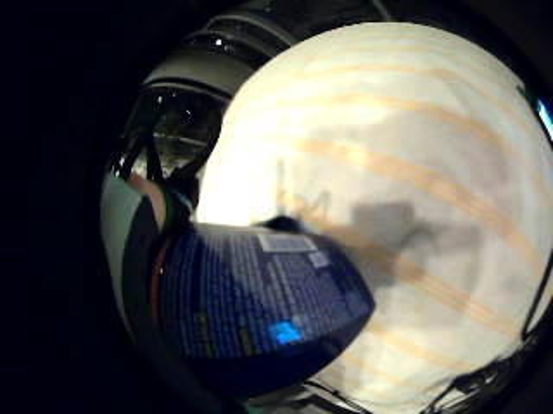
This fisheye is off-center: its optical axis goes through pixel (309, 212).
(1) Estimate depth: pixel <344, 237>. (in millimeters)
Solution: I'd estimate 100 mm.
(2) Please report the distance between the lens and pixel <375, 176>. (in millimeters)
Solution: Roughly 86 mm from the viewpoint.
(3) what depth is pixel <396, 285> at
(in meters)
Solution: Approximately 0.075 m.
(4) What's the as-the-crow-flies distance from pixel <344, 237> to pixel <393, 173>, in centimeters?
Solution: Roughly 6.0 cm.
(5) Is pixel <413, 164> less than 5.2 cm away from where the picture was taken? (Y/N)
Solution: N.
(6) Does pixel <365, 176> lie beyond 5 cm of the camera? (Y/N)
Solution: Y.
